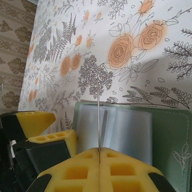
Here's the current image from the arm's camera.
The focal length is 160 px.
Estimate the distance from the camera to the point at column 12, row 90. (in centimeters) 62.9 centimetres
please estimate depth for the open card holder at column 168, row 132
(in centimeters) 12.0 centimetres
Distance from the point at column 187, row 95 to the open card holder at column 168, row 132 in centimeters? 3.2 centimetres
